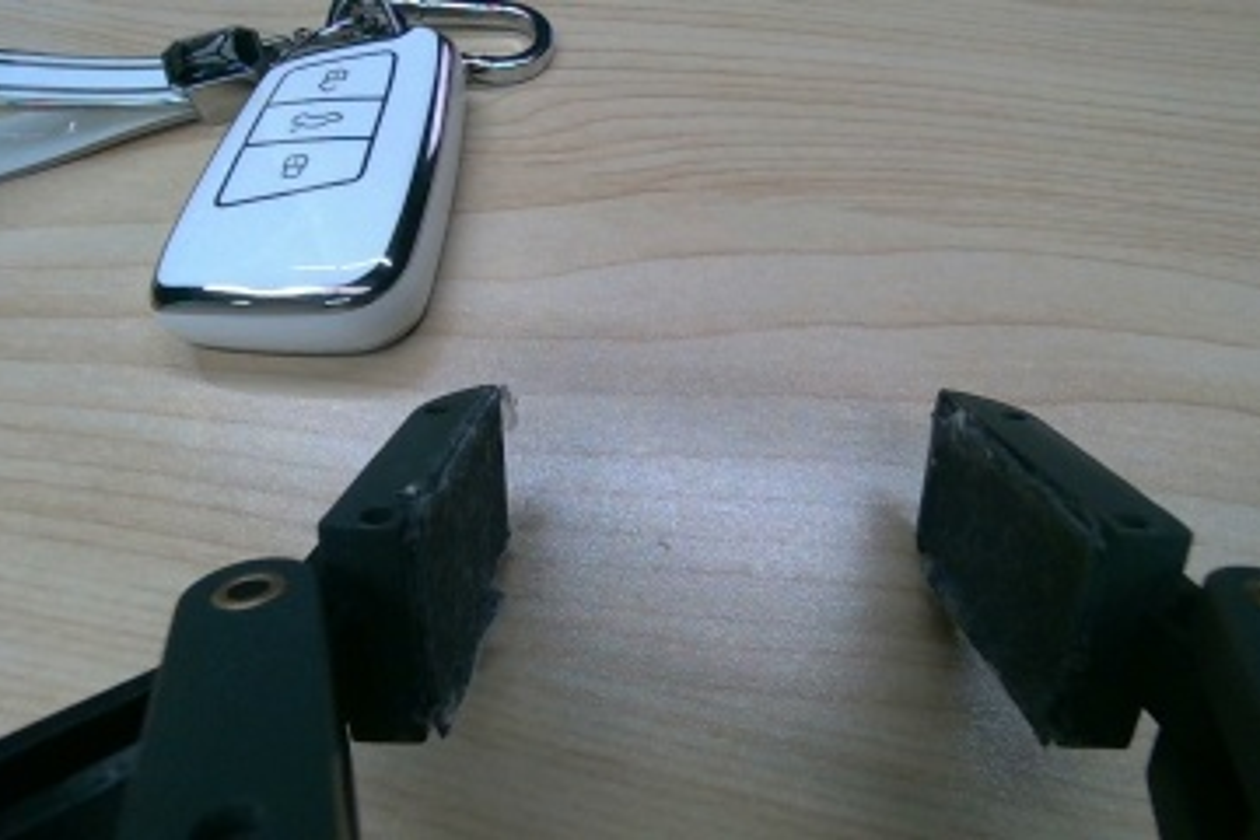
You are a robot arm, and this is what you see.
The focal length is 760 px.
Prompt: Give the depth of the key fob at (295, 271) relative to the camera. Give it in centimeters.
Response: 11.2 cm

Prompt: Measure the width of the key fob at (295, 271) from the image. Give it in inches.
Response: 1.5 in

